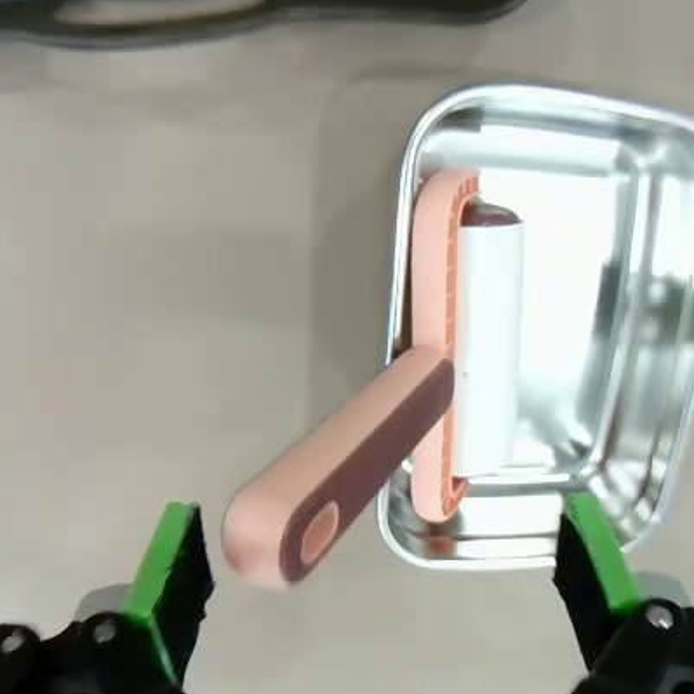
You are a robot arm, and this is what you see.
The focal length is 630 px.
Q1. Counting the white cylinder @ (x=491, y=235) and the salmon-pink handle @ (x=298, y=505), how many lie further right in the image than the salmon-pink handle: one or none?
A1. one

Q2. If crop_x is updated from the salmon-pink handle's center x to the white cylinder @ (x=491, y=235)'s center x, does the crop move toward the left or right?
A2. right

Q3. Suppose a leash fixed at the camera lets a toy go as far as the white cylinder @ (x=491, y=235) at most. Could the toy get to the salmon-pink handle?
A3. yes

Q4. To bring the camera into contact with one of the white cylinder @ (x=491, y=235) or the salmon-pink handle, which needs more travel?
A4. the white cylinder

